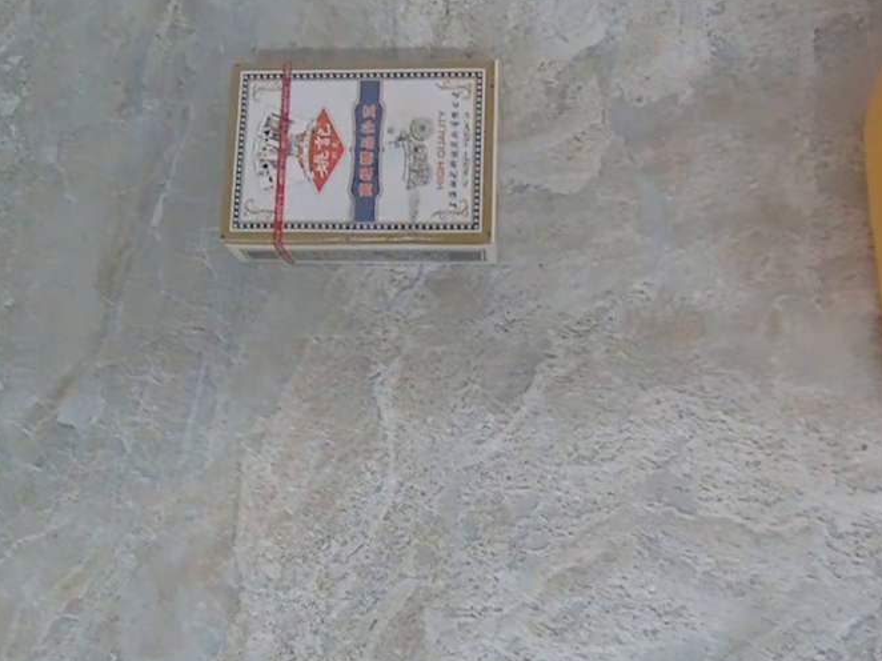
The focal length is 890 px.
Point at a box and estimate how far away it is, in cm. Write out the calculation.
Pixel: (355, 147)
Endpoints: (228, 161), (494, 161)
Apparent size = 494 - 228 = 266 px
Physical size ≈ 8.5 cm
Distance = focal length * physical size / apparent size = 890 * 8.5 / 266 = 28.4 cm
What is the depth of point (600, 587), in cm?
27.2
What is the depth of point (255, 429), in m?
0.290
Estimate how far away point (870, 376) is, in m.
0.275
